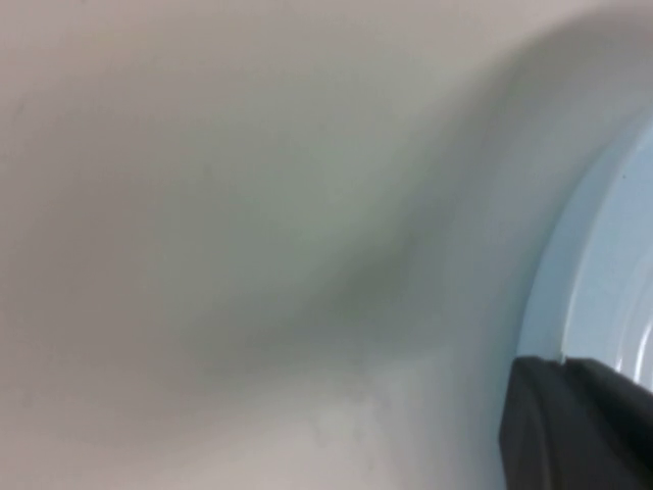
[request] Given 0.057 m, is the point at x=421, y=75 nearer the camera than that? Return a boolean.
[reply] false
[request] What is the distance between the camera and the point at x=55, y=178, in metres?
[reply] Its depth is about 0.112 m.
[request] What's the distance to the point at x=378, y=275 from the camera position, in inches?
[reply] I'd estimate 5.2 in.
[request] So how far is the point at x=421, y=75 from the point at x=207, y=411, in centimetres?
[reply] About 8.6 cm apart.
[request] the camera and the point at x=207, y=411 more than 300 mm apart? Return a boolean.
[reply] false
